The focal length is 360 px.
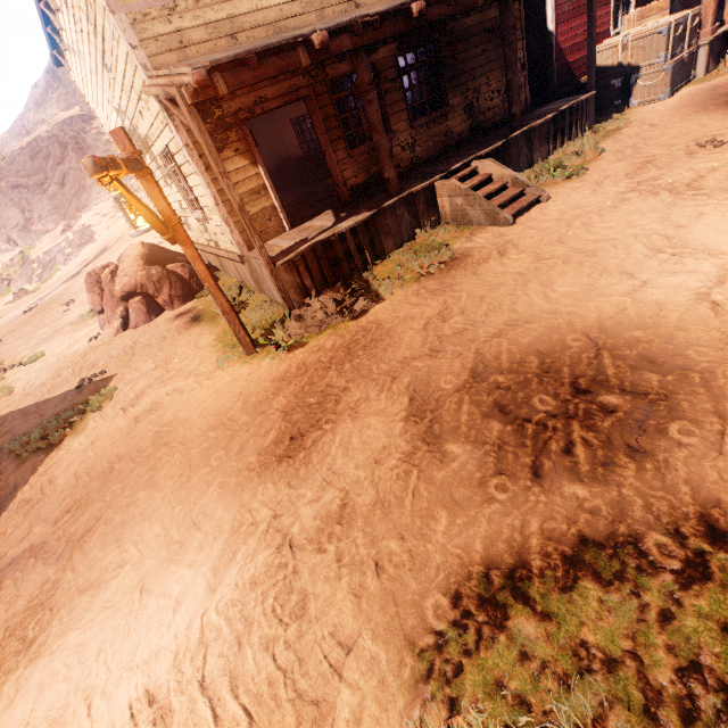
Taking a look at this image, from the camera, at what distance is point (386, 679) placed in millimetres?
2133

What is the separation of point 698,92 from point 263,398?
14.1 m

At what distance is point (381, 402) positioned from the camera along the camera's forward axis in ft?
13.4

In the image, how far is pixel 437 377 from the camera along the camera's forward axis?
13.5 ft

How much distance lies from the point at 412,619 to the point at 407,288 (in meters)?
4.90

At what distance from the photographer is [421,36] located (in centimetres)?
859

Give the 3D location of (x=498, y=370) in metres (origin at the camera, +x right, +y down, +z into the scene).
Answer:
(1.44, 0.07, 3.89)

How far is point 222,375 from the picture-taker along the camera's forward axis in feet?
19.4

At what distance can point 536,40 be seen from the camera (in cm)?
1131

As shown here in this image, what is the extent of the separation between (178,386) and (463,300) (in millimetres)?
4862

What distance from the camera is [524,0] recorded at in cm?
1097

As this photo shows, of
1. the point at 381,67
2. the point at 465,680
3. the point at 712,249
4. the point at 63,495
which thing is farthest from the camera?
the point at 381,67

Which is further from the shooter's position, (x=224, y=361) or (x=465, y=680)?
(x=224, y=361)

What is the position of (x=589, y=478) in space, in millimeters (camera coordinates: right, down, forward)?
(1657, 839, 2672)

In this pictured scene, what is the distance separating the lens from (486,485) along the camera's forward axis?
9.50 ft

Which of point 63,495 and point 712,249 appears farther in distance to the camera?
point 63,495

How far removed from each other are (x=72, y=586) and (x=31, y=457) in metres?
3.54

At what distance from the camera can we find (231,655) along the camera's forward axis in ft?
8.25

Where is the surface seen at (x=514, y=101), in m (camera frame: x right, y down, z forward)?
(3.50, -6.09, 8.45)

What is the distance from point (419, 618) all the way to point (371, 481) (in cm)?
115

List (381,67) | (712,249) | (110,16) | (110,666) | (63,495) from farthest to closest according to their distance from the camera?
(381,67) > (110,16) > (63,495) > (712,249) > (110,666)

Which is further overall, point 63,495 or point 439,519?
point 63,495

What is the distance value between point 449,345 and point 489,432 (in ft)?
4.98
